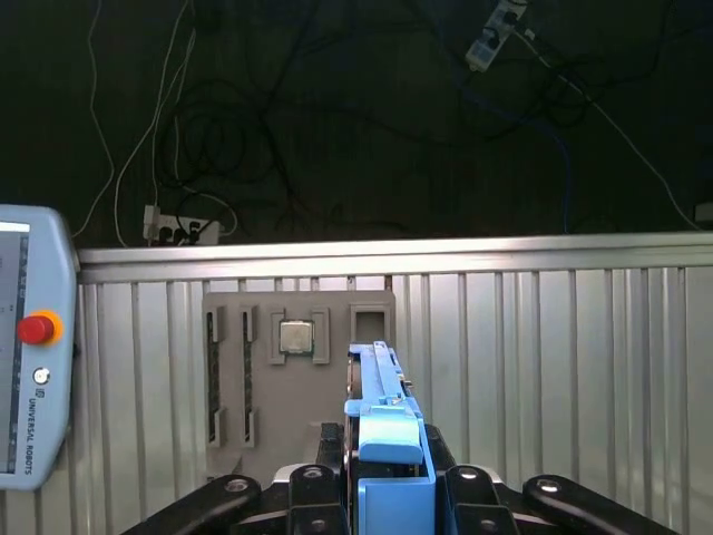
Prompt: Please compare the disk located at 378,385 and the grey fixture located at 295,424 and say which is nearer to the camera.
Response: disk

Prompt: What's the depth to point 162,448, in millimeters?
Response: 485

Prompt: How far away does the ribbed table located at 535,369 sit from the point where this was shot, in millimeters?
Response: 478

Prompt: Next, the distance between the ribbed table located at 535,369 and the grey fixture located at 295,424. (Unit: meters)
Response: 0.267

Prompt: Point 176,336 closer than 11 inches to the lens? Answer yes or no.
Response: no

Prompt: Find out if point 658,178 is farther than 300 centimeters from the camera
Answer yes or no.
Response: no

